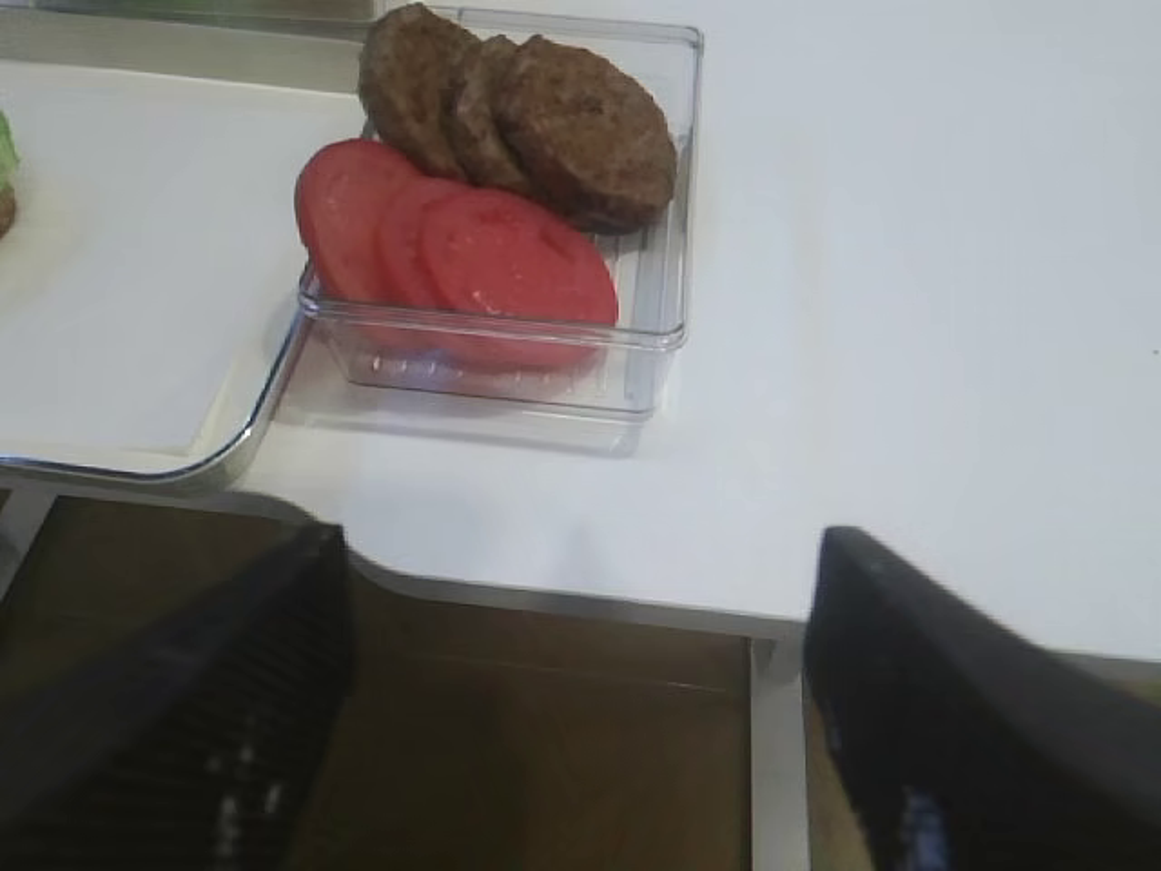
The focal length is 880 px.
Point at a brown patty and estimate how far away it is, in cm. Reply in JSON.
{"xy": [586, 131], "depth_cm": 37.7}
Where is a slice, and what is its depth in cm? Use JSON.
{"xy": [497, 253], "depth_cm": 33.7}
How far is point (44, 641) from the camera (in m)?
1.081
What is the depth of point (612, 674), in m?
1.063
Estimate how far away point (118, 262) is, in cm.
37.2
